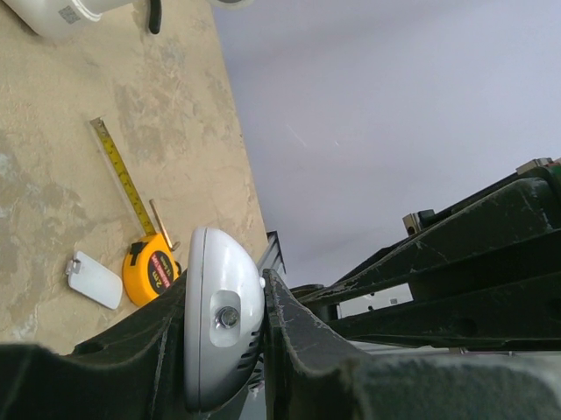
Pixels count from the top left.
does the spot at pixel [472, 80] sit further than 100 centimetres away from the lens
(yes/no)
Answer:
no
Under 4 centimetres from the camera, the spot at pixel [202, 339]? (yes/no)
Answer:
no
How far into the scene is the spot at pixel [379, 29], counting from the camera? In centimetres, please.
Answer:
69.0
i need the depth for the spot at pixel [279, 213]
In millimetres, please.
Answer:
817
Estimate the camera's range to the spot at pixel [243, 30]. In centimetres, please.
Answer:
73.0
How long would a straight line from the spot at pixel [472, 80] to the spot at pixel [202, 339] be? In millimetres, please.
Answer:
741
